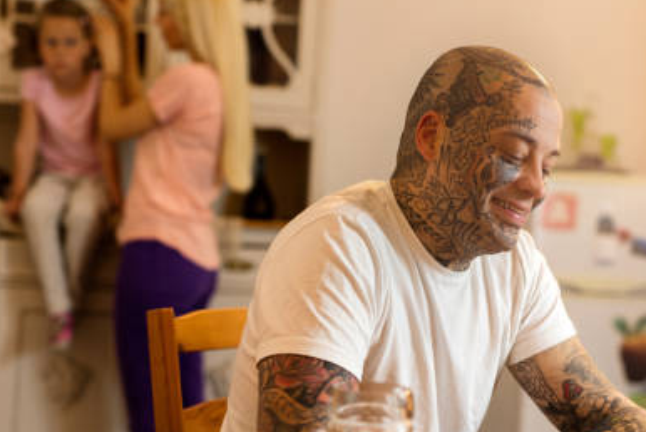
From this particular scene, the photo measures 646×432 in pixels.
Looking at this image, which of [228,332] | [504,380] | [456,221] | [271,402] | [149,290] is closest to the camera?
[271,402]

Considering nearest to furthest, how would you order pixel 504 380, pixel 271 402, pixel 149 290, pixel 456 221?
1. pixel 271 402
2. pixel 456 221
3. pixel 149 290
4. pixel 504 380

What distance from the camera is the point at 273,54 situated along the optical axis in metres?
3.00

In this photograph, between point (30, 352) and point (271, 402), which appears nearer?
point (271, 402)

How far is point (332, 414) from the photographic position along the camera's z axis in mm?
879

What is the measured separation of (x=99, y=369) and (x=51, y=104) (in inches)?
29.8

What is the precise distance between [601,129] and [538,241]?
85 centimetres

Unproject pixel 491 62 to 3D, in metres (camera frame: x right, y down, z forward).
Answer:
(0.21, -0.19, 1.26)

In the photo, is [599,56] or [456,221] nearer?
[456,221]

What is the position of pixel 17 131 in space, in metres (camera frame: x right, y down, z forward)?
(-0.96, -0.26, 3.27)

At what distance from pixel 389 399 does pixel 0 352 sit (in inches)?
84.3

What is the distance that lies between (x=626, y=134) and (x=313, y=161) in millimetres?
1350

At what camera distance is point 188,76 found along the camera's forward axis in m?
2.66

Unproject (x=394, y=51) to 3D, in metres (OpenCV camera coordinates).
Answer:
(0.24, -0.56, 3.53)

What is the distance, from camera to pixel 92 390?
2.84m

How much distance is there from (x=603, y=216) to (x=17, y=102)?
1739 mm

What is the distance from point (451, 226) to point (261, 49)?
1837 millimetres

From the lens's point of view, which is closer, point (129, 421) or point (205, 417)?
point (205, 417)

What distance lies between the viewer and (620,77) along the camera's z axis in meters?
3.70

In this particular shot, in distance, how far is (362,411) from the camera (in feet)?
2.86

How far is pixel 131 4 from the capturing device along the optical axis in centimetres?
289

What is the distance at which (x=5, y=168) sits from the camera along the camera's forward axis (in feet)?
10.7

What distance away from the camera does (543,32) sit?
3.63 metres
